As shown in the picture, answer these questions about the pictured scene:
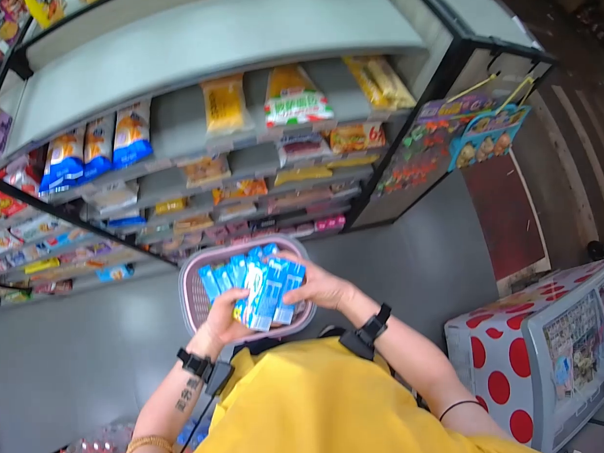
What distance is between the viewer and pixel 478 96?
1.705 feet

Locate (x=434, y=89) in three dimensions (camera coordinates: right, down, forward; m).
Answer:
(0.283, -0.283, 0.533)

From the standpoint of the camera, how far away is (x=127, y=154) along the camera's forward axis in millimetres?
541

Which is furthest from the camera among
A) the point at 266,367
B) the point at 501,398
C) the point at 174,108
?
the point at 501,398

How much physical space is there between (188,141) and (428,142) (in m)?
0.569

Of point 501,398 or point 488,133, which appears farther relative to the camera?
point 501,398

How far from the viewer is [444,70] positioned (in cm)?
47.1

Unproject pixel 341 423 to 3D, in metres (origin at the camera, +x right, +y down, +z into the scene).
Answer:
(0.048, 0.202, 0.262)

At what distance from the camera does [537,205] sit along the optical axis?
96.36 inches

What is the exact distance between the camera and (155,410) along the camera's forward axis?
0.398 m

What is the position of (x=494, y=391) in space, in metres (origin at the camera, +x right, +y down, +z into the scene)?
(0.970, 0.763, 1.062)

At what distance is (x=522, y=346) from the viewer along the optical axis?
3.014ft

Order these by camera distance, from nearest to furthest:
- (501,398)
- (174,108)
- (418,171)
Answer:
(174,108) < (418,171) < (501,398)

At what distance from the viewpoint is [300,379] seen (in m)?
0.356

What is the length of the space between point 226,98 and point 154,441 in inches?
26.05

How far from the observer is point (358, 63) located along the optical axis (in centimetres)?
63.6

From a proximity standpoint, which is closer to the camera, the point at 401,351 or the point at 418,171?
the point at 401,351

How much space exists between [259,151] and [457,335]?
140.2cm

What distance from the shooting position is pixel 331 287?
52.3cm

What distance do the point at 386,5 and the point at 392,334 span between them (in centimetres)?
67.9

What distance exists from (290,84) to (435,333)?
1.836m

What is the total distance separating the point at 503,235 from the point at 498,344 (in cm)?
155.8
